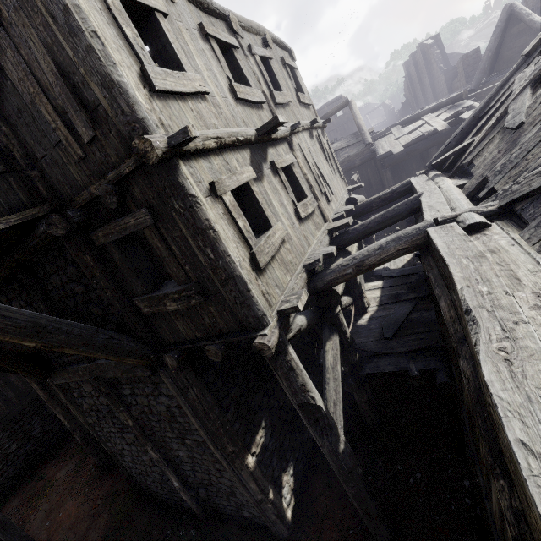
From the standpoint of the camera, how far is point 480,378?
2113 millimetres

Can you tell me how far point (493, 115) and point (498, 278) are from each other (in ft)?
18.9

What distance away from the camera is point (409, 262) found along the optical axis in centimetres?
1016

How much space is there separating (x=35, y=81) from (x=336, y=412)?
654 centimetres

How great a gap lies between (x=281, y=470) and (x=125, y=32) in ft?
28.1

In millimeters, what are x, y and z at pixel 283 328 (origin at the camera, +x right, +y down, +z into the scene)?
(199, 881, 4117)

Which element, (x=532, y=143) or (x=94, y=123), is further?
(x=532, y=143)

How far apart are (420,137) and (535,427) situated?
15.4 metres

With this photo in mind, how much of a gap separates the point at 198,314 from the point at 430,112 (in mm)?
18258

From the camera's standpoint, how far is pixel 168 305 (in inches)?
167

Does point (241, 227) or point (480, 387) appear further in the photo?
point (241, 227)

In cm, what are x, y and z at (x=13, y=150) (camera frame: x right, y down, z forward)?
(-379, -177, 398)

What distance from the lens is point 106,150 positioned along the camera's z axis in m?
3.47

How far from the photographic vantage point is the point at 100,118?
3297mm

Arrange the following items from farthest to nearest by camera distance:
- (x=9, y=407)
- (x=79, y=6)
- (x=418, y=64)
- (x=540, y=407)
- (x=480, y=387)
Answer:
(x=418, y=64) > (x=9, y=407) > (x=79, y=6) > (x=480, y=387) > (x=540, y=407)

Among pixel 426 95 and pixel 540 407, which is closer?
pixel 540 407

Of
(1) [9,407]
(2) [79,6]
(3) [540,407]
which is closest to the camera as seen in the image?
(3) [540,407]

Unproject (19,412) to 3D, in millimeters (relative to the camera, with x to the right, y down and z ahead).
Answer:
(-11191, 6322, 12078)

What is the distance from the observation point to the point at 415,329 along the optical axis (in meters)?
6.66

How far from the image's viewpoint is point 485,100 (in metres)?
6.70

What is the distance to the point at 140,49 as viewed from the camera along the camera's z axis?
11.5 feet

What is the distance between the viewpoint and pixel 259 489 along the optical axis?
5.74 meters

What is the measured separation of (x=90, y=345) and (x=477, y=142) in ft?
27.6
